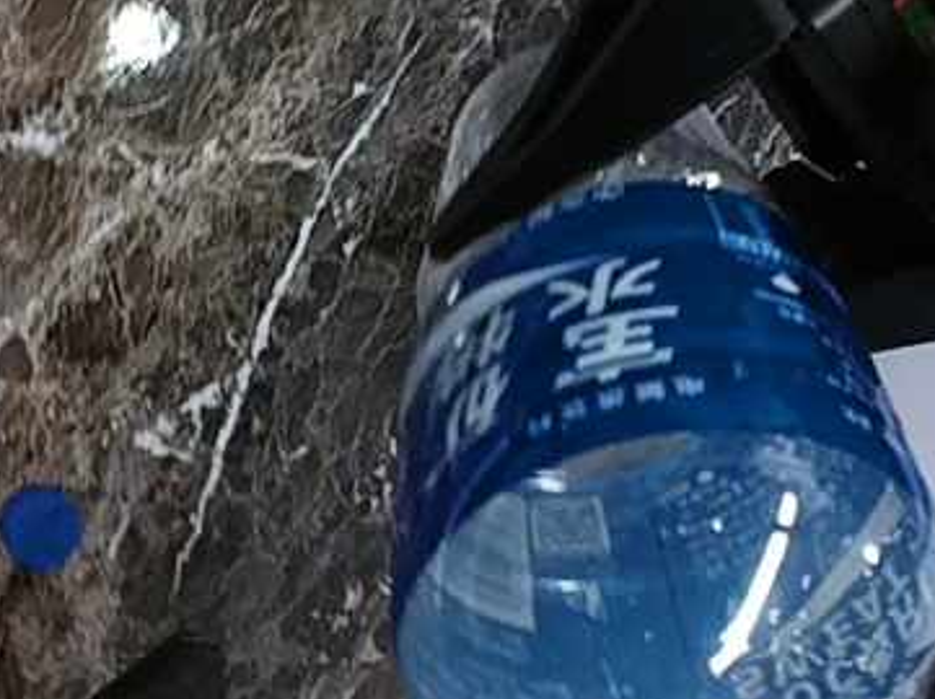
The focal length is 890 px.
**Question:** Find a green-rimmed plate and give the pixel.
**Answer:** Not visible

**Question:** Find the bottle and give the pixel.
**Answer:** 669,477

